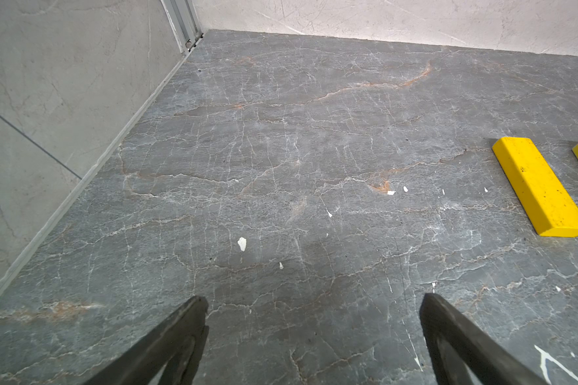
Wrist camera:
Please say whether the yellow bar near (541, 186) lies to the right of the robot's hand. yes
Compute the distance along the gripper's forward axis from the finger tips to the yellow bar near (541, 186). In centimetres, please. A rough figure will do. 10
